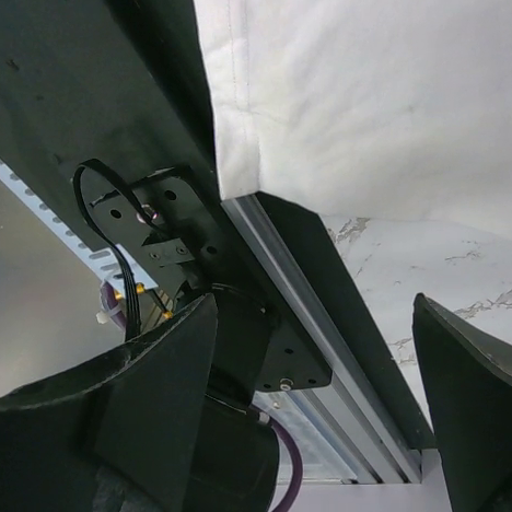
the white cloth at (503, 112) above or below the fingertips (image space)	Above.
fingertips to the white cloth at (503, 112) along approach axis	0.079 m.
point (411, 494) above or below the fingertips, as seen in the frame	Below.
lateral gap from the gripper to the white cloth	0.081 m to the right.
